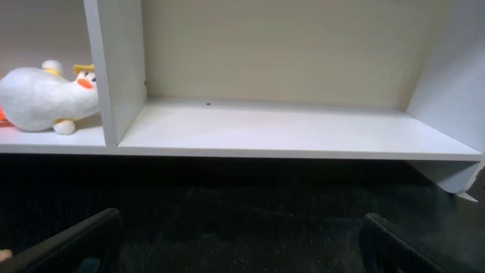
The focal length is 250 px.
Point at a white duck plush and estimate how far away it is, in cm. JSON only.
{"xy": [46, 101], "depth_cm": 28.6}
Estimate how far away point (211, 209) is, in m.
0.352
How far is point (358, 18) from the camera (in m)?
0.449
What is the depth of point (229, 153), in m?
0.312
